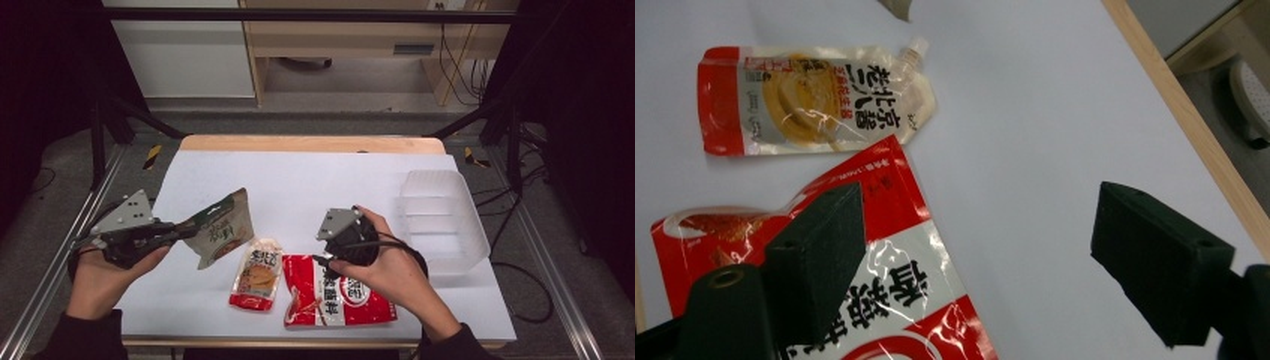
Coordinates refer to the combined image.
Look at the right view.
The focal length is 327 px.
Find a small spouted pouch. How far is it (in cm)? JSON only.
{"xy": [815, 96], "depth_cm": 22.9}
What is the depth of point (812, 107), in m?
0.226
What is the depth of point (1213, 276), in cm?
6.4
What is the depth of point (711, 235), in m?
0.176
